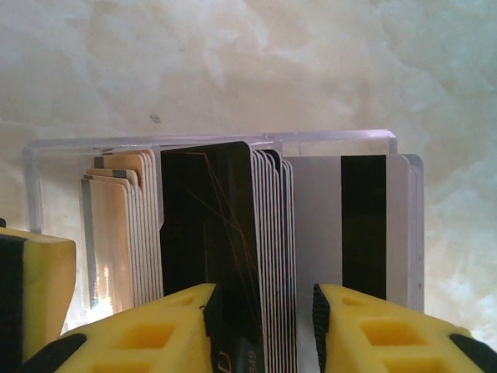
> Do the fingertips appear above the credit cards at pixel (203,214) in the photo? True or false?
False.
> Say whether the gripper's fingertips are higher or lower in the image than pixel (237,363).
Higher.
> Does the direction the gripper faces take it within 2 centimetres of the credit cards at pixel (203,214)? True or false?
False.
